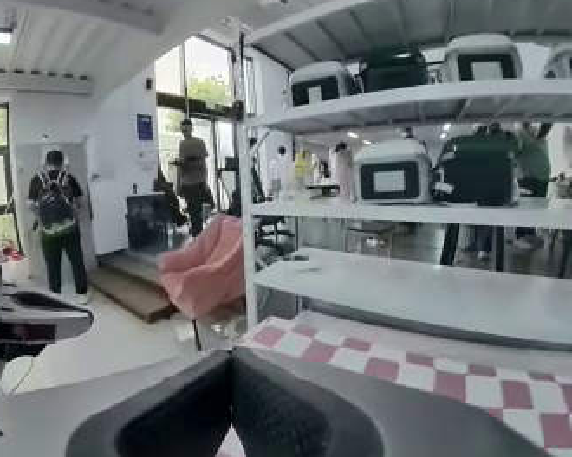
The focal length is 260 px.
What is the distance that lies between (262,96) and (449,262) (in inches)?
230.82

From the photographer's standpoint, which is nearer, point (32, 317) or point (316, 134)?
point (32, 317)

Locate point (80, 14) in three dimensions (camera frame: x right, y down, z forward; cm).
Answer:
(-158.5, -176.6, 132.1)

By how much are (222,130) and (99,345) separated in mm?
5111

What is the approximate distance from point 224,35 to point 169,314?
240.34 inches

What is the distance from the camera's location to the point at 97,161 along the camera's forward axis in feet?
10.285

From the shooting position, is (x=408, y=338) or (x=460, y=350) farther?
(x=408, y=338)

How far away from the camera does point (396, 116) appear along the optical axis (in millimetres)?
1290

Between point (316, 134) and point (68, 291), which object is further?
point (68, 291)

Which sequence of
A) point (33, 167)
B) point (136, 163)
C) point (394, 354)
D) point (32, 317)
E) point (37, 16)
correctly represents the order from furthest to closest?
point (136, 163) > point (33, 167) > point (37, 16) > point (394, 354) > point (32, 317)

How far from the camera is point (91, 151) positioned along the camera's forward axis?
2.981 meters

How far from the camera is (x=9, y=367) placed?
1.091m

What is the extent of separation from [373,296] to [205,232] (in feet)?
5.020

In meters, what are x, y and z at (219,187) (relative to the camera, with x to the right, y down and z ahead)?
(-1.425, -0.883, 5.451)

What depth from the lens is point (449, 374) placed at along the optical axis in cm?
47.7

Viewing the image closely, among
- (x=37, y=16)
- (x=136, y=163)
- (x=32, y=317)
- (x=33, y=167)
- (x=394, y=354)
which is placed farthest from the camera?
(x=136, y=163)

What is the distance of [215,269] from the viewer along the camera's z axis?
1.697 meters

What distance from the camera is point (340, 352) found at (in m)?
0.583

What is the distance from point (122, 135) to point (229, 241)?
2.958 m

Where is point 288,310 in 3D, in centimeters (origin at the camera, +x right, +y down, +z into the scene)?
(3.3, 69.2, 217.0)

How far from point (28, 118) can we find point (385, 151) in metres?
4.025

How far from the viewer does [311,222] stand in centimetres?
446.9

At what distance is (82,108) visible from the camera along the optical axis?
2831mm
